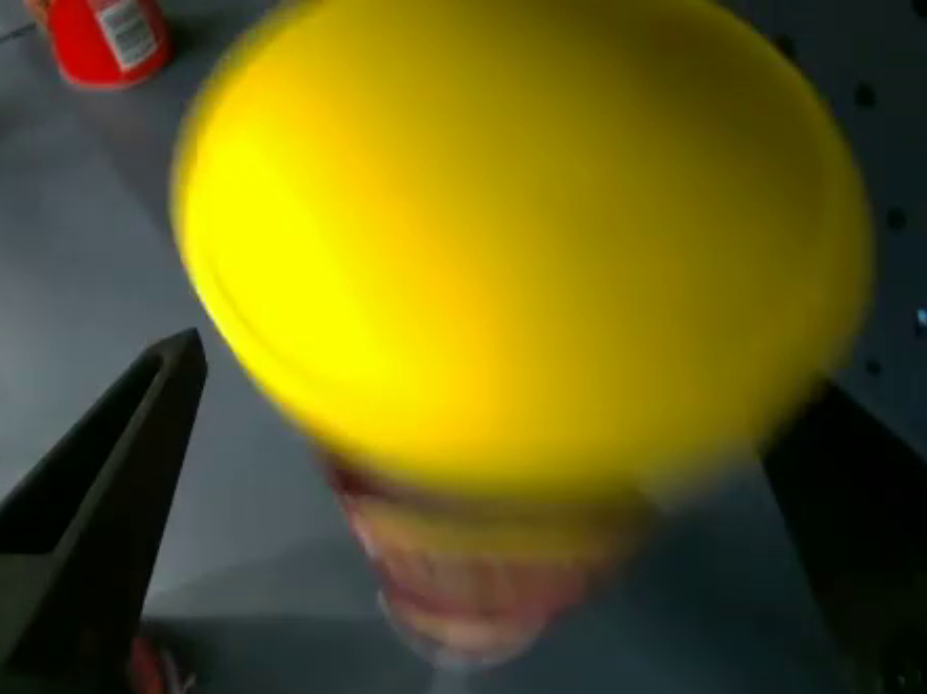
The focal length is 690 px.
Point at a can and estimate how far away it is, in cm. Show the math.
Position in the image: (124, 40)
Endpoints: (51, 45), (170, 45)
Span in the image = 170 - 51 = 119 px
Real span ≈ 5.8 cm
Depth = focal length * real span / span in the image = 690 * 5.8 / 119 = 33.6 cm
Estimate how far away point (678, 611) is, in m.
0.245
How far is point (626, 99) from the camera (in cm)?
6.1
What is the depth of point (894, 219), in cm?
19.9
